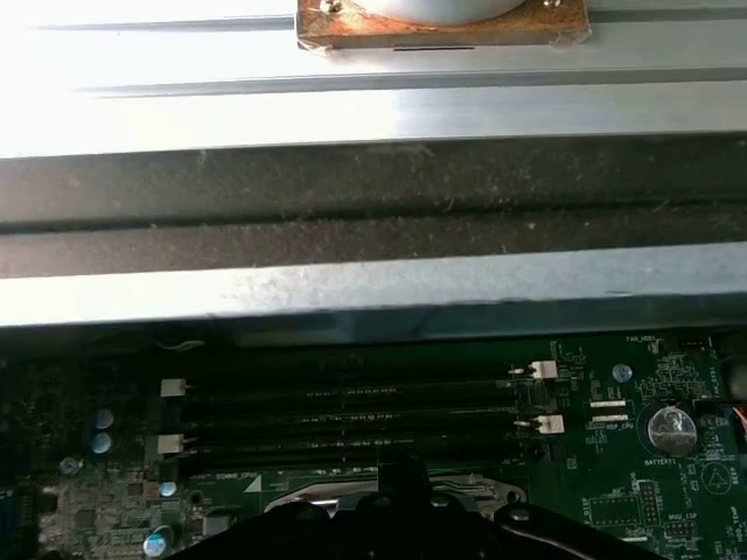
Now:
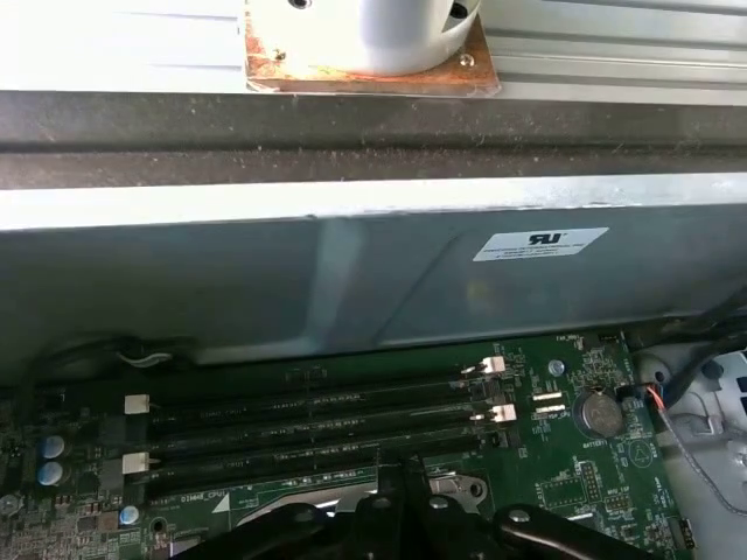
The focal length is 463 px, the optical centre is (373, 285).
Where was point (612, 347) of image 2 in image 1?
[695, 353]
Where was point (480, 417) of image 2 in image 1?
[524, 423]
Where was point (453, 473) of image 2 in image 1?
[489, 479]
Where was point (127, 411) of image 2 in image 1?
[163, 394]
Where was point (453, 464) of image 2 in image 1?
[490, 470]
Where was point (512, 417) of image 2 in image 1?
[560, 429]
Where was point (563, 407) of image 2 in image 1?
[625, 418]
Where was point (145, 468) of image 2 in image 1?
[179, 449]
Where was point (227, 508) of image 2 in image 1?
[258, 489]
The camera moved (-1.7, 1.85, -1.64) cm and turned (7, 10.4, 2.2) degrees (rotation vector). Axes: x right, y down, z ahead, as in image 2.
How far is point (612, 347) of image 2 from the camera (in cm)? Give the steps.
Match in image 1: (695, 353)
Lens distortion: small
With the camera's turn undone = (695, 353) rotated by (-7, -10.4, -2.2) degrees = (592, 392)
Parallax in y = 392 - 347 = 45 px
Pixels from centre = 392 - 285 = 107 px
Depth = (focal length · move down - pixels from centre · move ahead) / parallax = (463 · 1.85 - 107 · (-1.64)) / 45 = (856.55 - (-175.48)) / 45 = 1032.03 / 45 = 22.9 cm
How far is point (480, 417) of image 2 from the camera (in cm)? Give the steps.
Match in image 1: (524, 423)
Lens distortion: small
With the camera's turn undone = (524, 423) rotated by (-7, -10.4, -2.2) degrees = (446, 475)
Parallax in y = 475 - 417 = 58 px
Pixels from centre = 475 - 285 = 190 px
Depth = (focal length · move down - pixels from centre · move ahead) / parallax = (463 · 1.85 - 190 · (-1.64)) / 58 = (856.55 - (-311.6)) / 58 = 1168.15 / 58 = 20.1 cm
